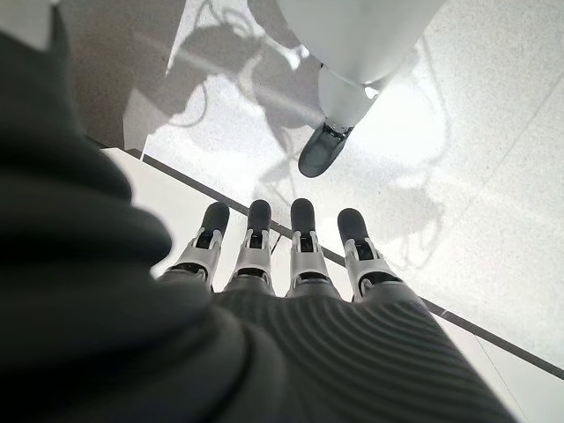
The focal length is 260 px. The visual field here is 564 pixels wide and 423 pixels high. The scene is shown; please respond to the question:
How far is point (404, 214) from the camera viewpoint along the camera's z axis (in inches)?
20.25

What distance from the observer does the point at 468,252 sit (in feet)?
1.653

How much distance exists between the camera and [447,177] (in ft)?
1.585

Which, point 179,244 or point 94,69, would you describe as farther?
point 94,69

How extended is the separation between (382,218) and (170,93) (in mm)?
507

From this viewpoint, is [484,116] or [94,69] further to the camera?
[94,69]

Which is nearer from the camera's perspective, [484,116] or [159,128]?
[484,116]

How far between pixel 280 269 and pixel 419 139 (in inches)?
13.66

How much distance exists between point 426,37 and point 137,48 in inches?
21.64

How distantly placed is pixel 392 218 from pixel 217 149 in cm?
38.5

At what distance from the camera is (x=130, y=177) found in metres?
0.459

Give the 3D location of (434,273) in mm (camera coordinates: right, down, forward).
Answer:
(348, 118, 521)

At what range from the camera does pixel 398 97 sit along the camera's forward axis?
469 mm

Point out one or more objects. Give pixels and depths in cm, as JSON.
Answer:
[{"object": "floor", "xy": [457, 133], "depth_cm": 46.2}]

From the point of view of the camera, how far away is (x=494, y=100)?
17.21 inches

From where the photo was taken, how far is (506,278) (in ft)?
1.627

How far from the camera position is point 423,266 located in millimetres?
524

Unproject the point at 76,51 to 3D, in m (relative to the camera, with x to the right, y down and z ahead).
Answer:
(-0.408, -0.363, 0.585)
